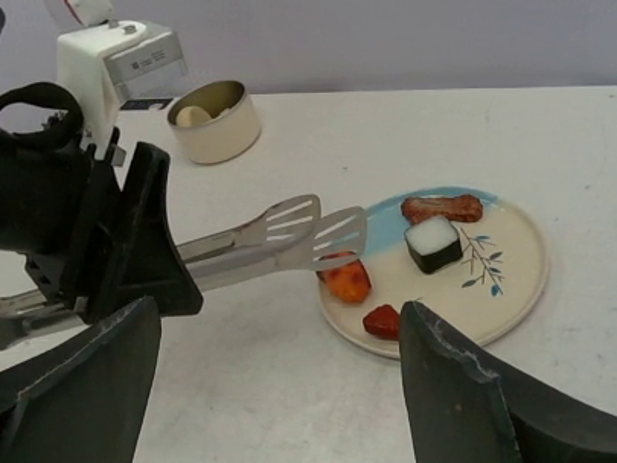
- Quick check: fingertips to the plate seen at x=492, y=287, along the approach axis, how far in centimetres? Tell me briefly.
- Still 21.5 centimeters.
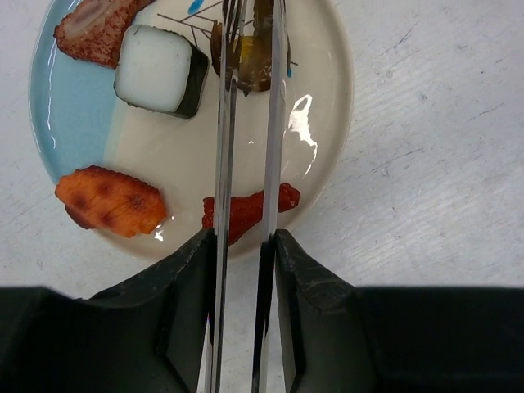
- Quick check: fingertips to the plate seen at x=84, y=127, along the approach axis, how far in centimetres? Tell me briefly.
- Still 9.2 centimeters.
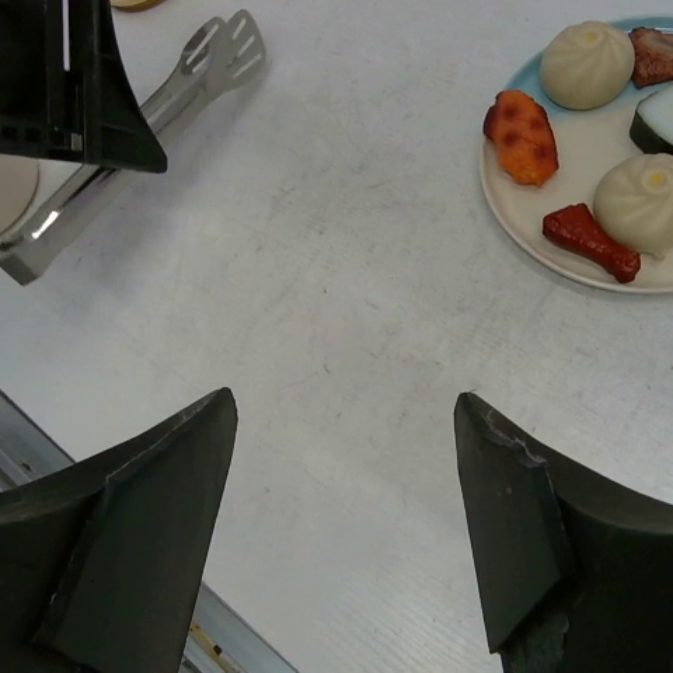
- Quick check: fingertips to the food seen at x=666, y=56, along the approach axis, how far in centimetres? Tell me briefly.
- Still 29.8 centimeters.
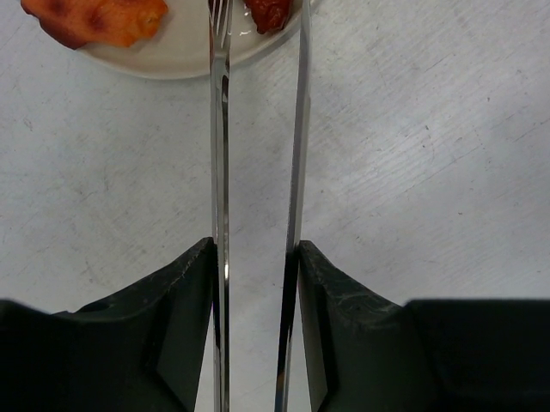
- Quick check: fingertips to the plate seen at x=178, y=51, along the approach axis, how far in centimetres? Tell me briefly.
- Still 10.6 centimeters.
